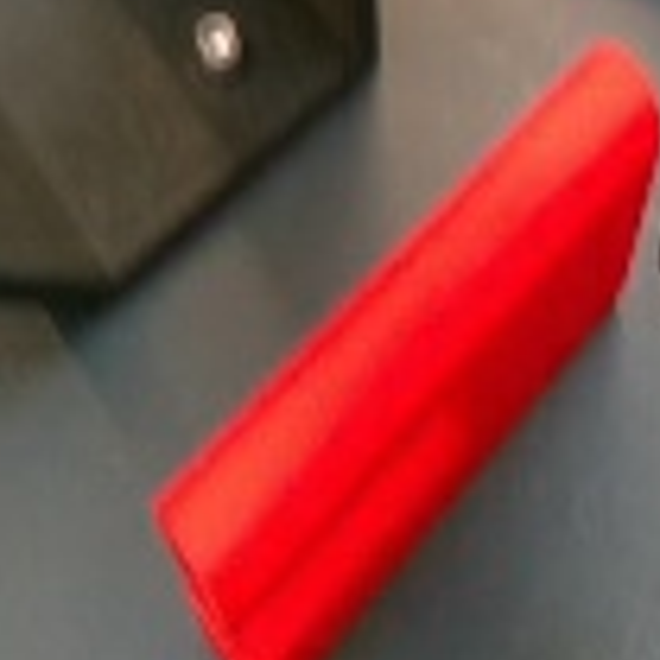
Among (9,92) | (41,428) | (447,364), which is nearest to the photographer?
(447,364)

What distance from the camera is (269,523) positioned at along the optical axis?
0.488 feet

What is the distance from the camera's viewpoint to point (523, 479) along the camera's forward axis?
20.1cm

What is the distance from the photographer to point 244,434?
0.15m

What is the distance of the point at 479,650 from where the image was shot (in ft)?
0.62

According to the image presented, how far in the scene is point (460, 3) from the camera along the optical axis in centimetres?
24.9

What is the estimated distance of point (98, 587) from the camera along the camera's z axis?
7.87 inches

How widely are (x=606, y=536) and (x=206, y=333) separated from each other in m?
0.09

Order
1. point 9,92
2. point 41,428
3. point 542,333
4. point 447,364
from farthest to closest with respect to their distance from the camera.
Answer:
point 9,92
point 41,428
point 542,333
point 447,364

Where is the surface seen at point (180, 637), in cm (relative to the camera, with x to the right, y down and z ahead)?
(-2.7, 4.3, 19.5)

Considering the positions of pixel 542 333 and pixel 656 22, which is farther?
pixel 656 22

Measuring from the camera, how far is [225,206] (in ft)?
0.76

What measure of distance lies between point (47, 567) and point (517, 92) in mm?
132

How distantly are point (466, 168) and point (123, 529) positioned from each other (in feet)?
0.32

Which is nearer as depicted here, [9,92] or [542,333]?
[542,333]

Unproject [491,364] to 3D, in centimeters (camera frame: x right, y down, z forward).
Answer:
(2.8, 0.4, 17.1)

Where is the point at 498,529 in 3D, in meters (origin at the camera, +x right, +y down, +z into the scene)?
(0.034, 0.029, 0.198)

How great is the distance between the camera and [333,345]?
0.513 ft

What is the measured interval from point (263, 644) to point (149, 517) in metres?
0.05

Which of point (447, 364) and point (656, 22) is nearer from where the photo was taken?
point (447, 364)

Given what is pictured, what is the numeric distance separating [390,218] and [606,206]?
0.07 meters

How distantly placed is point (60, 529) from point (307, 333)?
0.189 ft

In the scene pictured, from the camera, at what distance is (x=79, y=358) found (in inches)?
8.61
